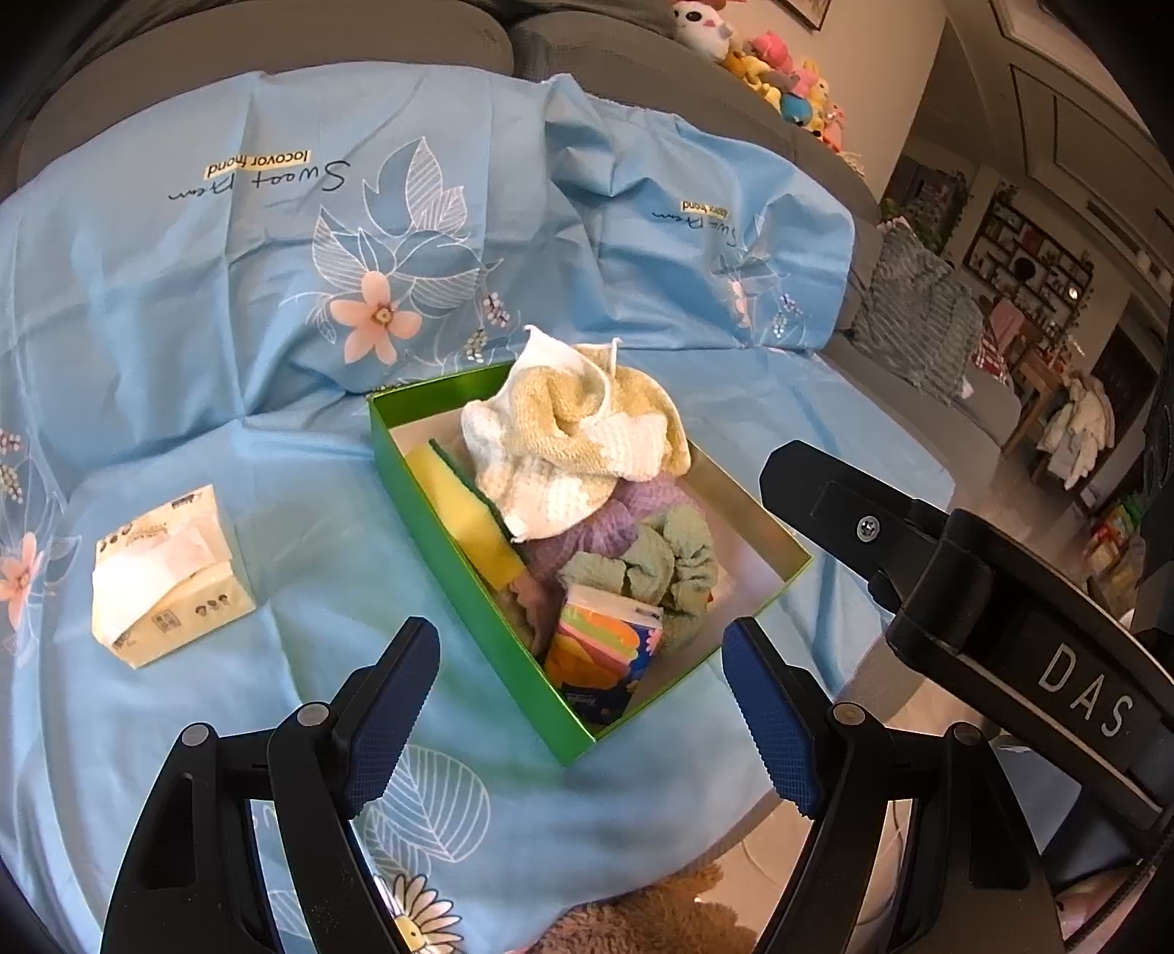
I'd like the distance from the camera to the blue sheet at <230, 389>. Answer in meters.
=> 0.31 m.
Taking depth into account, what's the distance between the pale yellow tissue pack at <202, 594> and the yellow sponge at <462, 511>, in meters?
=> 0.18 m.
Does the yellow sponge at <462, 511> measure wider than 0.06 m across?
=> No.
